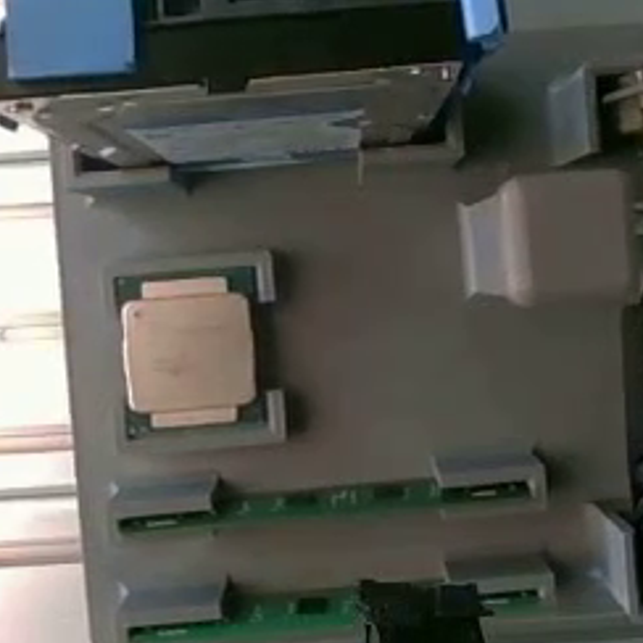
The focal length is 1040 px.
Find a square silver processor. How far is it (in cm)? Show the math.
Pixel: (188, 328)
Opposite edges: (184, 281), (194, 426)
Span in pixels = √((194 - 184)² + (426 - 281)²) = 145 px
Physical span ≈ 4.9 cm
Depth = focal length × physical span / span in pixels = 1040 × 4.9 / 145 = 35.1 cm
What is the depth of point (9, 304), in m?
0.37
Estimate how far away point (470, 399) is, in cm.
36.3
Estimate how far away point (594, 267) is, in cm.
22.8
